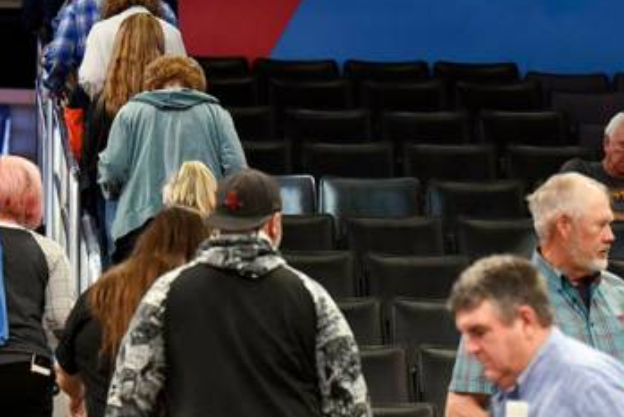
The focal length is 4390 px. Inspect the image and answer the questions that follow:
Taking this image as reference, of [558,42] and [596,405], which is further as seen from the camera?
[558,42]

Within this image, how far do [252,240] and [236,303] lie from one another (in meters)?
0.17

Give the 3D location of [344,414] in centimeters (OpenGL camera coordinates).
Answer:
(7, -45, -966)

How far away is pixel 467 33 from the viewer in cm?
2312

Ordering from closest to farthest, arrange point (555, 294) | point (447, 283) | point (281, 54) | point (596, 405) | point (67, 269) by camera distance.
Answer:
point (596, 405) < point (555, 294) < point (67, 269) < point (447, 283) < point (281, 54)

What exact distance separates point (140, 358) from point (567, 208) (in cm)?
105

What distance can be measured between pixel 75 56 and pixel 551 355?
874 centimetres

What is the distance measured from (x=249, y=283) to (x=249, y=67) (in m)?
12.4

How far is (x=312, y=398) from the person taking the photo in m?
9.60

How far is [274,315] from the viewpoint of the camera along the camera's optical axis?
955 centimetres

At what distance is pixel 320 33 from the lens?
23.0 meters

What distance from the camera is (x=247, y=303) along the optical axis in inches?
376

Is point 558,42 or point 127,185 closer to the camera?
point 127,185

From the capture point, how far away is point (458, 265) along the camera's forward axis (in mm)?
16528

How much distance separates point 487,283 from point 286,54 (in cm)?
1462

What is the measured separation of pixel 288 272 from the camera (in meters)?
9.70

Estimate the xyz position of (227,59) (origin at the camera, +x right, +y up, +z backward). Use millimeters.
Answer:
(-419, 739, -21863)

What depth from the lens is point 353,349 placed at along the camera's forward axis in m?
9.66

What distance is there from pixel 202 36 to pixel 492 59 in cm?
156

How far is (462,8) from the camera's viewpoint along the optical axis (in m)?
23.1

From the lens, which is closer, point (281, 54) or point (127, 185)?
point (127, 185)

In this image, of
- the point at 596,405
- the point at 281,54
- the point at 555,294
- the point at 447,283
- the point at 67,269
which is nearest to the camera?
the point at 596,405

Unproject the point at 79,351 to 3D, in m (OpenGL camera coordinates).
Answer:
(-0.57, -0.35, -10.77)
